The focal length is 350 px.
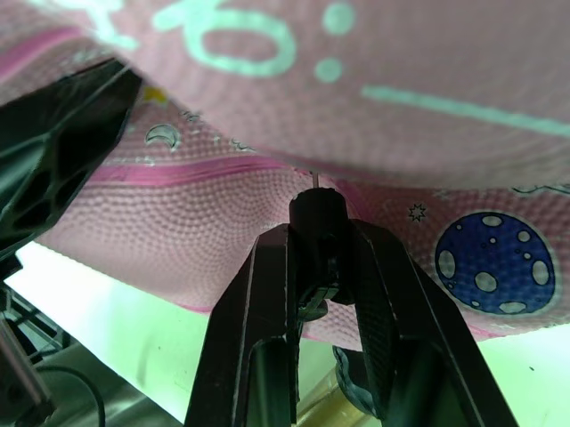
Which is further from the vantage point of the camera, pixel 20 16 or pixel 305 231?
pixel 305 231

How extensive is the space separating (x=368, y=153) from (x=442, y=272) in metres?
0.04

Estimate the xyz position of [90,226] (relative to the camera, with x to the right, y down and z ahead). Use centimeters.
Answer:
(-5.2, 0.4, 9.3)

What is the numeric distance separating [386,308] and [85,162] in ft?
0.24

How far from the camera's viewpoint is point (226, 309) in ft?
0.22

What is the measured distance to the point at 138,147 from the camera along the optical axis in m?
0.09

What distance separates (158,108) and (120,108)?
0.043ft

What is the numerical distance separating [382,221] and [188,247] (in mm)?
59

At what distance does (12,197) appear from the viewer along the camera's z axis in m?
0.07

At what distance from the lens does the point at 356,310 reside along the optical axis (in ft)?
0.28

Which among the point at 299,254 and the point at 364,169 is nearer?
the point at 364,169

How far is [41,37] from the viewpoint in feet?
0.22

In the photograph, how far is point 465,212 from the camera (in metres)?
0.09

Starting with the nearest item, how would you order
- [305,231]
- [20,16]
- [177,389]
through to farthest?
[20,16], [305,231], [177,389]

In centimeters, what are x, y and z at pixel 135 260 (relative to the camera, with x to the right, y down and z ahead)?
(-4.4, 1.5, 10.4)

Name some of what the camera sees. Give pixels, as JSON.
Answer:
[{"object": "needle", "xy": [315, 184]}]

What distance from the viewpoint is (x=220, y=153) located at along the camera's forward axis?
0.10 meters

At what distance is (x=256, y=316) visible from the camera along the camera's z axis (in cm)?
6.3
